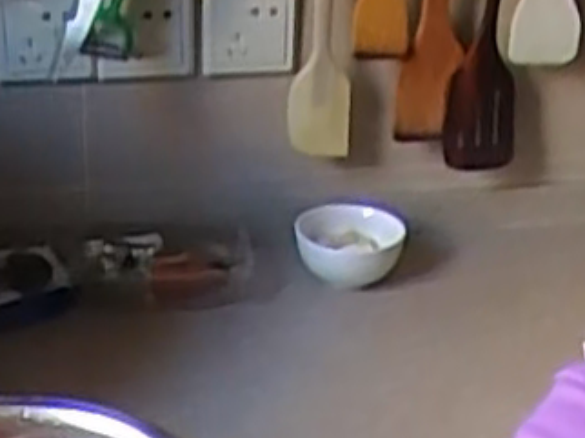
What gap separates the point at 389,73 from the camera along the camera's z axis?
3.416ft

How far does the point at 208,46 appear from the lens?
1.008 m

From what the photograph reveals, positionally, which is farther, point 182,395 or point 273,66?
point 273,66

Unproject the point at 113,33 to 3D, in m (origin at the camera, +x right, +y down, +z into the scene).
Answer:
(-0.156, -0.162, 1.000)

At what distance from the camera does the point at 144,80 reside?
1.050m

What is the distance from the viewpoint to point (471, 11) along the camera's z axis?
3.360 feet

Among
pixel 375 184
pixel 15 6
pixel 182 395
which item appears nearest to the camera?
pixel 182 395

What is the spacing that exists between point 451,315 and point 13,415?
1.602 feet

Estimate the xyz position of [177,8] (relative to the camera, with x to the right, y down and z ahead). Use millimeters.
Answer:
(-105, -191, 1034)

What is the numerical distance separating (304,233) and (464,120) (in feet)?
0.604

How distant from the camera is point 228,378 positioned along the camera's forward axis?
3.015 ft

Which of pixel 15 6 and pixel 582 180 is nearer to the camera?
pixel 15 6

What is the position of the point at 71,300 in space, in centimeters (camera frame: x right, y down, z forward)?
(-18.8, 6.9, 98.0)

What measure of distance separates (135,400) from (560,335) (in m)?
0.396

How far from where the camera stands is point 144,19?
101.3 centimetres

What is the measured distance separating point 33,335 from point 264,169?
0.268 m

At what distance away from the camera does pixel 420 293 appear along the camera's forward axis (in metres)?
1.038

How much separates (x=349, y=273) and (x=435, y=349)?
0.101m

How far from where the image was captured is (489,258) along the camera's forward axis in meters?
1.094

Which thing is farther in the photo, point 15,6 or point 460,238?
point 460,238

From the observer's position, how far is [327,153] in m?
1.060

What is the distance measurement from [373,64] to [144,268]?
27.3cm

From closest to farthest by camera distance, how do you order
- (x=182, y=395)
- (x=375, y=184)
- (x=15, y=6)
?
(x=182, y=395), (x=15, y=6), (x=375, y=184)
